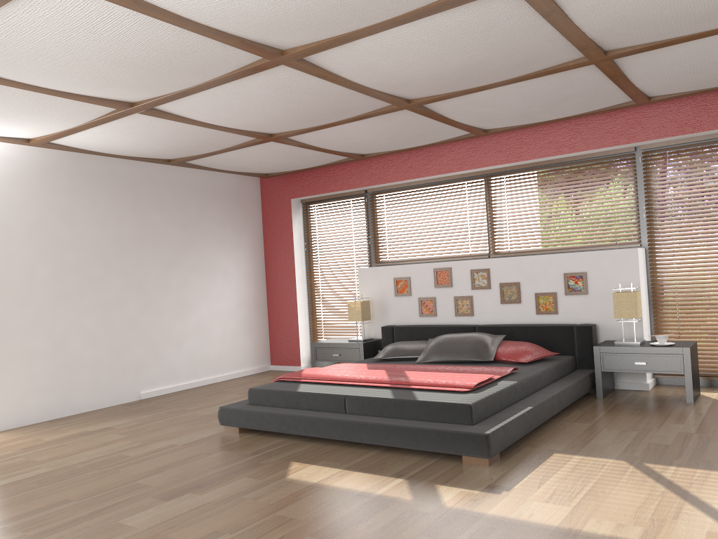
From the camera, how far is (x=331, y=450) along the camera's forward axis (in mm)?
3976

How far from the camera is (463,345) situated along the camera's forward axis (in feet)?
17.5

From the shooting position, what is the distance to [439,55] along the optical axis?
3.54 metres

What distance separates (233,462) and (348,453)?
0.71 metres

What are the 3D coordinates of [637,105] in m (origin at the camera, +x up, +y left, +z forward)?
(1.34, -2.28, 5.10)

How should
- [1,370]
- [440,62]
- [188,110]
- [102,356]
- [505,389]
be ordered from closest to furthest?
[440,62]
[505,389]
[188,110]
[1,370]
[102,356]

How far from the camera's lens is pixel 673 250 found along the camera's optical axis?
5.35 meters

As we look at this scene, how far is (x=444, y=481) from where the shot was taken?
3.27m

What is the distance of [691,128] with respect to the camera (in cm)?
508

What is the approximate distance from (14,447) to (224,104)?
2.95 meters

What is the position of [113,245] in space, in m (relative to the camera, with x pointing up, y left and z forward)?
(0.24, 2.42, 6.13)

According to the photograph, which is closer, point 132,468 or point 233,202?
point 132,468

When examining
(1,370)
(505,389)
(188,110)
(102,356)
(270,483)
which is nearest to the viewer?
(270,483)

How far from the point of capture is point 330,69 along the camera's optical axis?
12.5 feet

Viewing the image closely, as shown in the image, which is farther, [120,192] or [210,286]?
[210,286]

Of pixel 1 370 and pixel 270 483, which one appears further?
pixel 1 370

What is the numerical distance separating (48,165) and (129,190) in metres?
0.84

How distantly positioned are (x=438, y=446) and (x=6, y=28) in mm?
3090

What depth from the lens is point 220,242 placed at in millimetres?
7272

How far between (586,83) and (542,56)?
785mm

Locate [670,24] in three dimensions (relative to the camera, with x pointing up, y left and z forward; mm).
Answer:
(1306, -1665, 3322)

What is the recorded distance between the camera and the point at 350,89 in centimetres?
420

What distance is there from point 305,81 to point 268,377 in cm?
417
